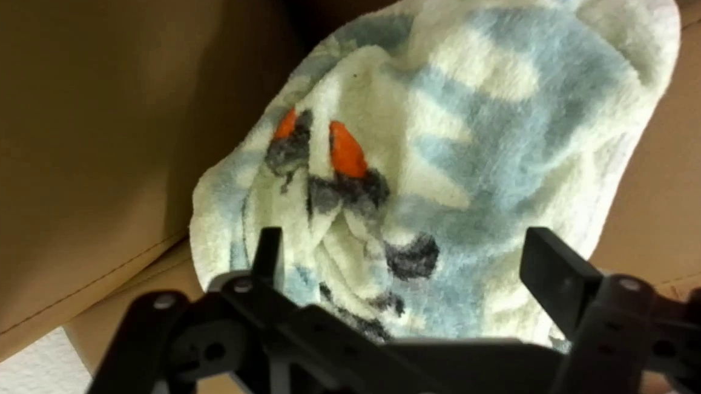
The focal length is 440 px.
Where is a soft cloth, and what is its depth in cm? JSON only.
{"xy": [497, 134], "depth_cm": 16.5}
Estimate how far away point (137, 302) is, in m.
0.109
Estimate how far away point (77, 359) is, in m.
0.360
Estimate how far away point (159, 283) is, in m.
0.262
